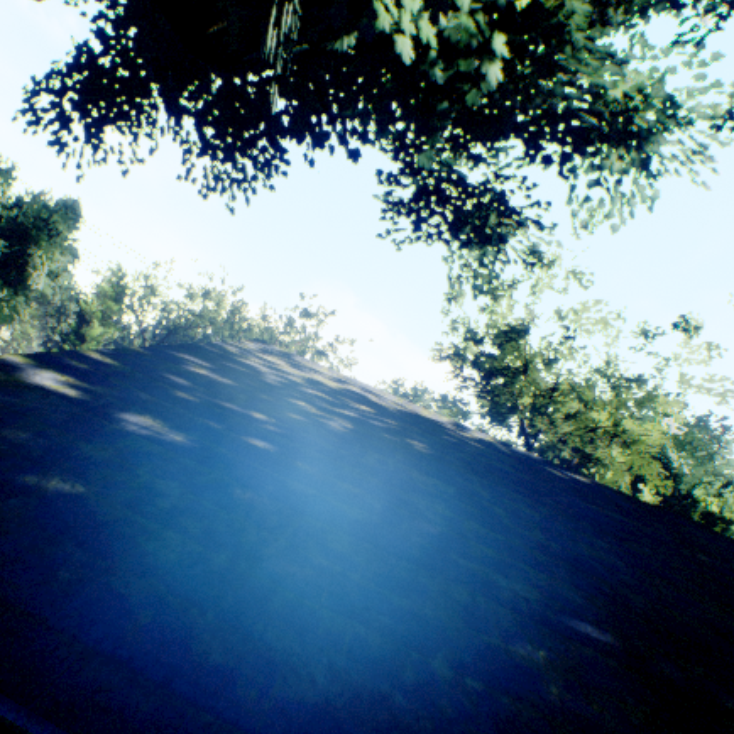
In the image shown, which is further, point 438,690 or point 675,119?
point 675,119

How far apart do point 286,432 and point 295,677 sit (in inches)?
99.0

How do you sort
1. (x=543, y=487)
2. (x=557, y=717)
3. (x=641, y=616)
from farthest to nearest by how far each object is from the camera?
(x=543, y=487), (x=641, y=616), (x=557, y=717)

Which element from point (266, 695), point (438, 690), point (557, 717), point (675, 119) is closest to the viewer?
point (266, 695)

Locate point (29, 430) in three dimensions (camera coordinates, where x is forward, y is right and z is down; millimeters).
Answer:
(2304, -1551, 291)

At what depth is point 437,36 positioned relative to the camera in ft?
55.8

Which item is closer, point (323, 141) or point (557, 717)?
point (557, 717)

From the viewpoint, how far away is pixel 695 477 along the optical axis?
71.0 m

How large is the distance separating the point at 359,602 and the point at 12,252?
74767 millimetres

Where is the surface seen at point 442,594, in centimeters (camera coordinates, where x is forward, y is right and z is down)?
(245, 34, 105)

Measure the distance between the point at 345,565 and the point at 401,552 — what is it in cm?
48

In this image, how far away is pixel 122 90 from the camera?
23.4m

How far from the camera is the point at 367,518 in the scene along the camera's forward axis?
9.76ft

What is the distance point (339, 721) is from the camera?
1423 mm

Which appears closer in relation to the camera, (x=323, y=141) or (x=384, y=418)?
(x=384, y=418)

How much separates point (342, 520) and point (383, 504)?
1.77 ft

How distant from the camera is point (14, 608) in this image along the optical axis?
1.30 metres

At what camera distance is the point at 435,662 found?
1904mm

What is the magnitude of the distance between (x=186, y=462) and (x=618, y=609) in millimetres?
2605

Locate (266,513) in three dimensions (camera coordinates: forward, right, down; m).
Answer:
(2.50, -0.48, 0.71)

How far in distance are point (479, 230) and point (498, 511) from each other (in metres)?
22.1

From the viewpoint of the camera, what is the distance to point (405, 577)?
2.46 meters

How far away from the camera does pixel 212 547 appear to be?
2.01 metres
